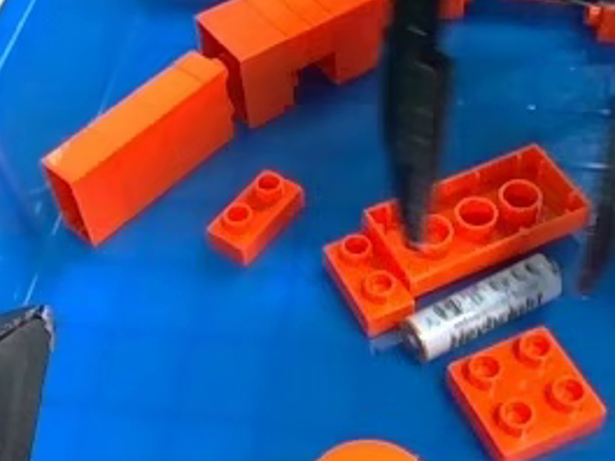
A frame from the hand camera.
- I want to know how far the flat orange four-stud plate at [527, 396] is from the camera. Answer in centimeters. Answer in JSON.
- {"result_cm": 22.3}
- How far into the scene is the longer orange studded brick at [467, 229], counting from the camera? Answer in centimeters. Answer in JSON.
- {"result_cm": 25.0}
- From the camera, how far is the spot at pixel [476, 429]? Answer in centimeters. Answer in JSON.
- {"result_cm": 22.4}
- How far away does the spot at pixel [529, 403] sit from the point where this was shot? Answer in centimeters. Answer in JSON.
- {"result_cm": 21.7}
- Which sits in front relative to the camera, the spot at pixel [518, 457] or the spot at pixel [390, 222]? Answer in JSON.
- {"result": "spot at pixel [518, 457]"}
